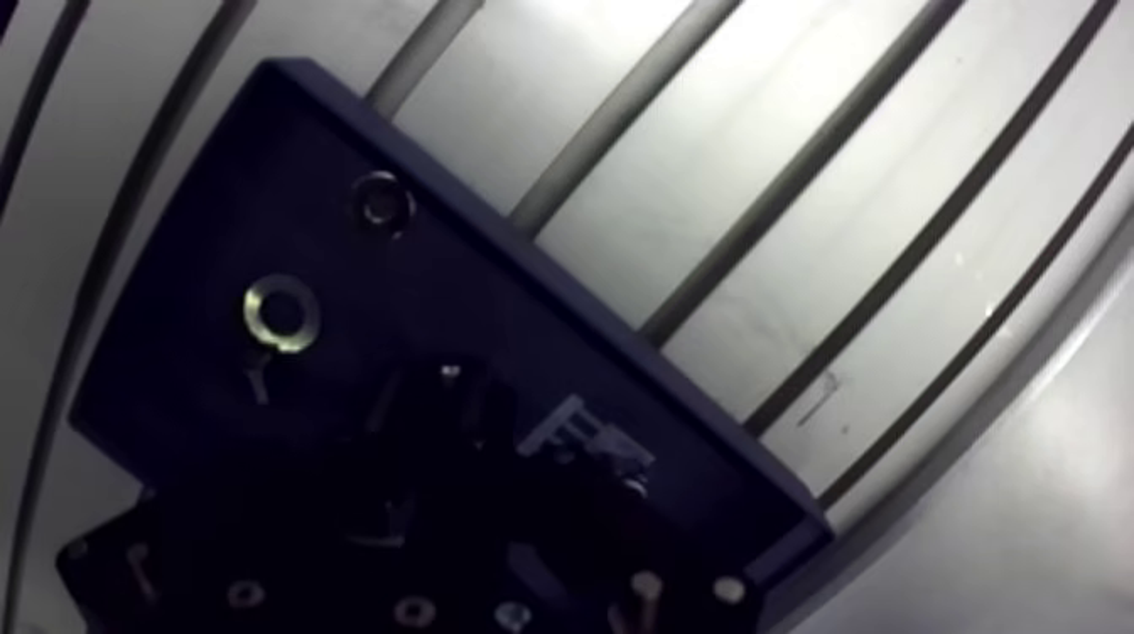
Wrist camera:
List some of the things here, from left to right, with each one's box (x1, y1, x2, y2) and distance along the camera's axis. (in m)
1. metal screw: [127, 543, 159, 604]; 0.097 m
2. metal screw: [228, 580, 267, 610]; 0.083 m
3. metal washer: [243, 273, 321, 354]; 0.162 m
4. metal washer: [351, 170, 417, 238]; 0.161 m
5. metal screw: [631, 570, 663, 634]; 0.098 m
6. metal screw: [714, 577, 746, 605]; 0.095 m

